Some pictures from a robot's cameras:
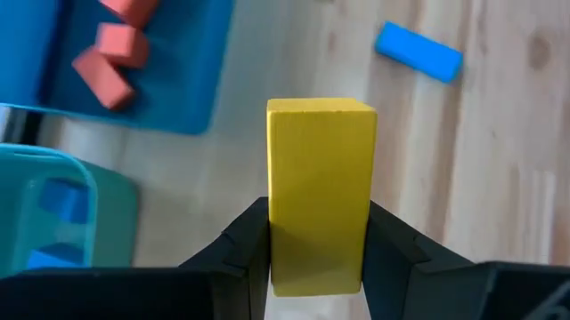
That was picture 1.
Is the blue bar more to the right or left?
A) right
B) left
A)
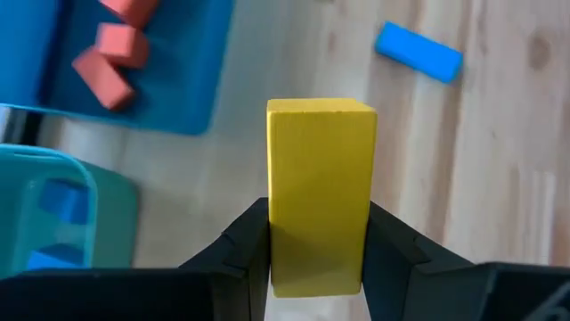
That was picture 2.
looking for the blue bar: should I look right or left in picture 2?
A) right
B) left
A)
